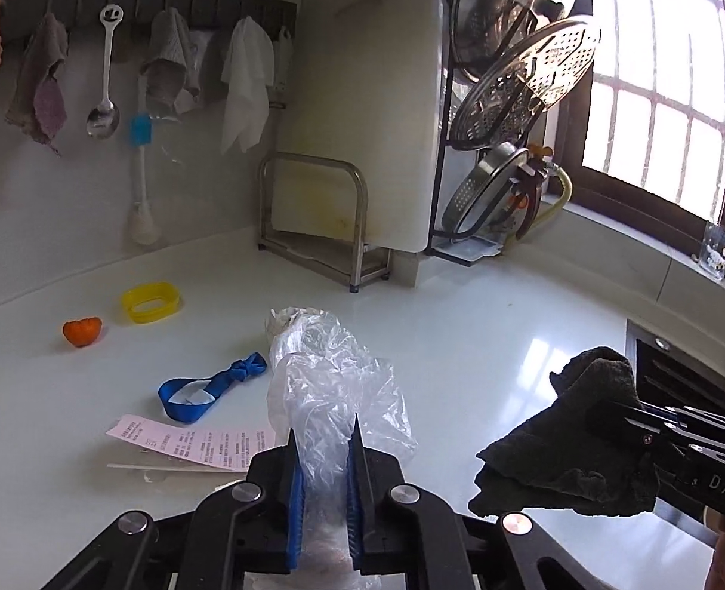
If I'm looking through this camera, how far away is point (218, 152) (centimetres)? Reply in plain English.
Point (218, 152) is at a depth of 49.3 cm.
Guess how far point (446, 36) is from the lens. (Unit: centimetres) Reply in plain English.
From where the picture was taken, point (446, 36) is about 36.8 cm away.
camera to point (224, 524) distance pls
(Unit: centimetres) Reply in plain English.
Point (224, 524) is at a depth of 6.0 cm.
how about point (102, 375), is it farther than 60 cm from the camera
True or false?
false
